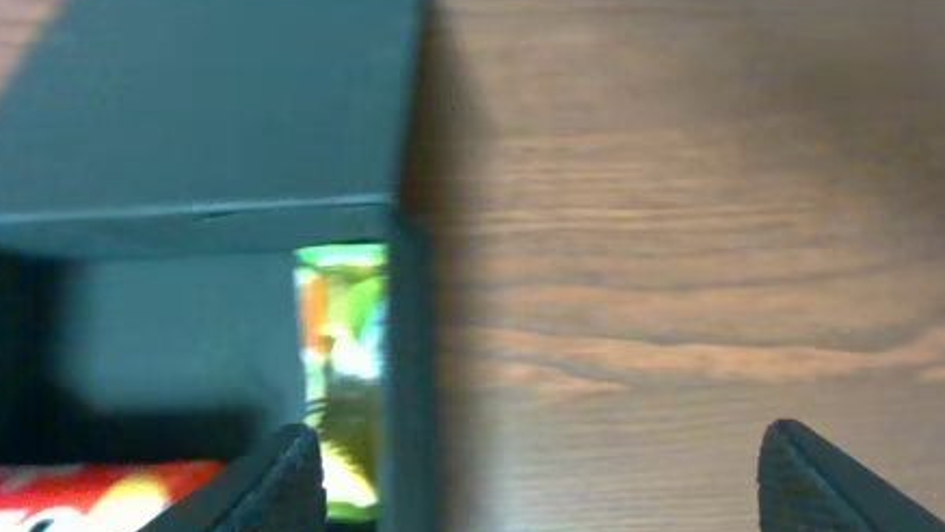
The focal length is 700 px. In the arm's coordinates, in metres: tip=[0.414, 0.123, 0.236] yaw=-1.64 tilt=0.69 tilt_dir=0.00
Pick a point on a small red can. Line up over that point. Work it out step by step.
Small red can: pixel (16, 524)
Spot straight below the gripper: (559, 424)
Error right in the picture ≈ -0.209 m
Error up in the picture ≈ -0.039 m
Picture right, in the arm's axes = (cos(yaw), sin(yaw)) = (cos(-1.64), sin(-1.64)) = (-0.069, -0.998)
Picture up, in the arm's axes = (-sin(yaw), cos(yaw)) = (0.998, -0.069)
Move = error right × picture right + error up × picture up = -0.209 × (-0.069, -0.998) + (-0.039) × (0.998, -0.069) = (-0.025, 0.211) m
Target = tip + move = (0.414, 0.123) + (-0.025, 0.211) = (0.389, 0.334) m
Length of the move = √((-0.025)² + 0.211²) = 0.212 m
Already lined up (within 0.02 m)? 0.212 ≥ 0.02, so no
